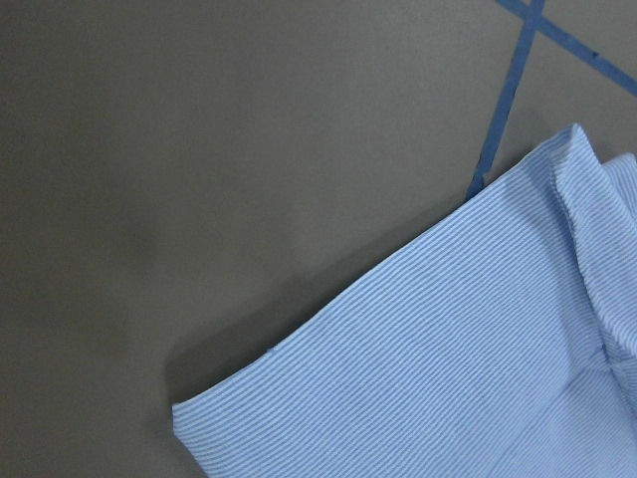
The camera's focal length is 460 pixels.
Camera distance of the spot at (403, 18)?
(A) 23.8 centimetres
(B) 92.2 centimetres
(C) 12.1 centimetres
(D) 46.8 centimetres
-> A
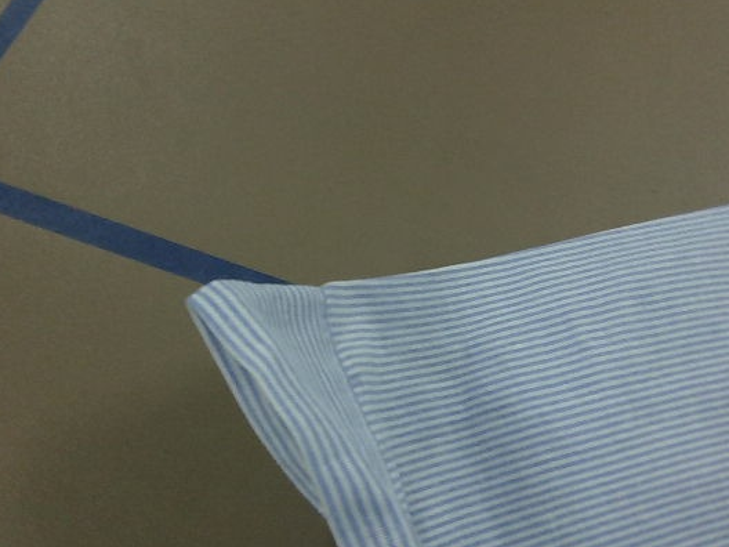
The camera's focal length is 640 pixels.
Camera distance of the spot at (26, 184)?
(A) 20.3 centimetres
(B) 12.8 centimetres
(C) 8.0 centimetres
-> A
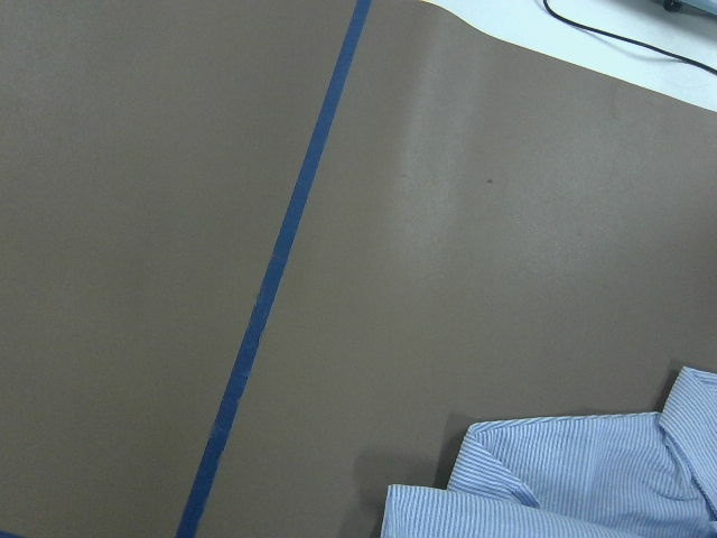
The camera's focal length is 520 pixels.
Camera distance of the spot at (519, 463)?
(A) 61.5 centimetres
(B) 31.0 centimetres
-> B
